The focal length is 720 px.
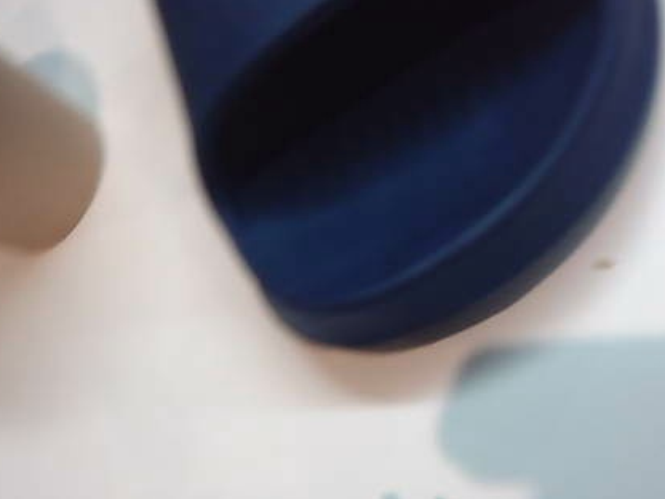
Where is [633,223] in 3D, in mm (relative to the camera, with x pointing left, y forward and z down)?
(-62, 149, -5)

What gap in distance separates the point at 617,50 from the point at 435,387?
0.256ft

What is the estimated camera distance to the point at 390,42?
0.540 feet

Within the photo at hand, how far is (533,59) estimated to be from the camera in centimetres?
14.9

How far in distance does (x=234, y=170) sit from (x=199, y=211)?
0.173 feet

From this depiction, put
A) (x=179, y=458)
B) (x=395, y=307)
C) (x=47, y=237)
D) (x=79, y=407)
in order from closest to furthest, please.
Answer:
1. (x=395, y=307)
2. (x=179, y=458)
3. (x=79, y=407)
4. (x=47, y=237)

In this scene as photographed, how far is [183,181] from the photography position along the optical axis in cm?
22.7

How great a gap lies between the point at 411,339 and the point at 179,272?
0.274 feet

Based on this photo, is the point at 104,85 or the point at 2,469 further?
the point at 104,85

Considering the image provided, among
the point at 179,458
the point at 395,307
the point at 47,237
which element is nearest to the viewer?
the point at 395,307

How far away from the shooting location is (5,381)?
0.241m

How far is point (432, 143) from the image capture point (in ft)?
0.514

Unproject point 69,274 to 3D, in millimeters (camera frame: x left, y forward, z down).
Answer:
(87, 241, 8)

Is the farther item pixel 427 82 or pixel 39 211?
pixel 39 211

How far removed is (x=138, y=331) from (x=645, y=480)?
0.143 metres

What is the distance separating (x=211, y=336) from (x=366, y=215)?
0.068m

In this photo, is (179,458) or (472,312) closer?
(472,312)

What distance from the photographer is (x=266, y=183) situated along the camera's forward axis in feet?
0.563

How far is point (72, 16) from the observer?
0.955 ft

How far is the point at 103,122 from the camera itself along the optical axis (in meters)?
0.258

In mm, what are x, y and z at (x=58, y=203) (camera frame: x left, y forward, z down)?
(87, 235, -14)

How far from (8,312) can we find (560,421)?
0.626 feet

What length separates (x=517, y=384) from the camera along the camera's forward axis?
0.151 metres
